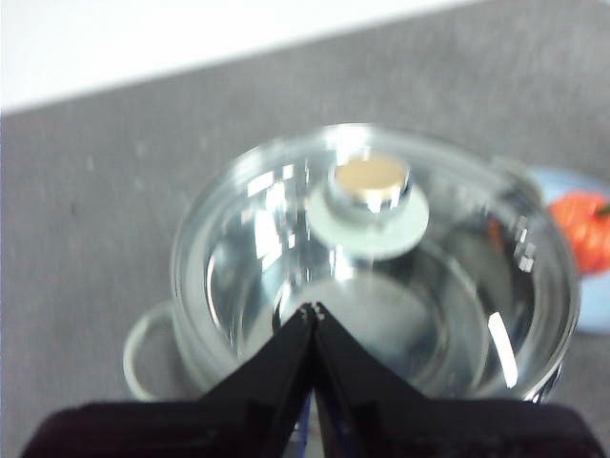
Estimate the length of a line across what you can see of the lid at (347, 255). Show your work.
Real span ≈ 24.0 cm
Endpoints: (175, 243), (575, 273)
Apparent span = √((575 - 175)² + (273 - 243)²) = 401 px
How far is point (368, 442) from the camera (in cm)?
6.1
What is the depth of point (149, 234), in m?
0.468
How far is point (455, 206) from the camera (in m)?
0.328
